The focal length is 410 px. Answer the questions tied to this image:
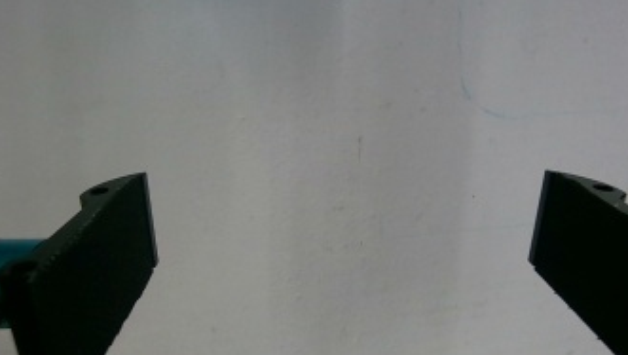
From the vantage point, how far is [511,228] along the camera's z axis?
275 millimetres

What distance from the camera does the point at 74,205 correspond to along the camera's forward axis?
9.45 inches

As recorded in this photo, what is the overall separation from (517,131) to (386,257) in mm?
114

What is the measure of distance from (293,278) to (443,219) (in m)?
0.10

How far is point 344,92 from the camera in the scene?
0.24 metres

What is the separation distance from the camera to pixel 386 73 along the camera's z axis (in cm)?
24.5

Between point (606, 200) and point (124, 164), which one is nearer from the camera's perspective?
point (606, 200)

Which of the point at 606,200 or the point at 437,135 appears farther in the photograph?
the point at 437,135

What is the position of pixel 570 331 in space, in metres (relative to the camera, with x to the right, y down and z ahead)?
(0.177, 0.106, 0.295)

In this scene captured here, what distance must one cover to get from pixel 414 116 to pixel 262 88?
93 millimetres

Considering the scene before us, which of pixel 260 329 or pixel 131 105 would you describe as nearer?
pixel 131 105

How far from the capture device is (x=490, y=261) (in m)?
0.28

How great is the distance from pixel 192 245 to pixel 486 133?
0.20m

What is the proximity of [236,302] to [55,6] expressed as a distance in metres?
0.20

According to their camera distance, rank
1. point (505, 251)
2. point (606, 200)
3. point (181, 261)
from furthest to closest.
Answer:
point (505, 251) → point (181, 261) → point (606, 200)

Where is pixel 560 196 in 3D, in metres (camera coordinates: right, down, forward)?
(0.055, 0.004, 0.095)

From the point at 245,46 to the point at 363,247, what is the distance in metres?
0.14

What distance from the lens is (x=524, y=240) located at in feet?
0.91

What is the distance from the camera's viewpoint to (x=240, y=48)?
23.3cm

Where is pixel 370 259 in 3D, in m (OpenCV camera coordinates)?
(0.036, 0.052, 0.268)

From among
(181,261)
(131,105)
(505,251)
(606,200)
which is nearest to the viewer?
(606,200)

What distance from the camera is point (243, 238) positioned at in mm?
256

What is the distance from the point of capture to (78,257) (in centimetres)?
6.9
